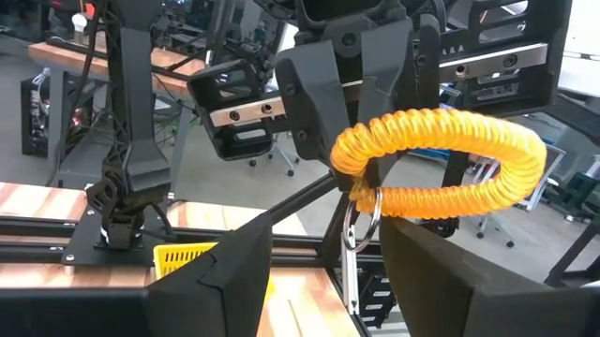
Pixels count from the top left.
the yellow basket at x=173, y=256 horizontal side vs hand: Left
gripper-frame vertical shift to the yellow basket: 216mm down
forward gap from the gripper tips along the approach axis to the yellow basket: 281mm
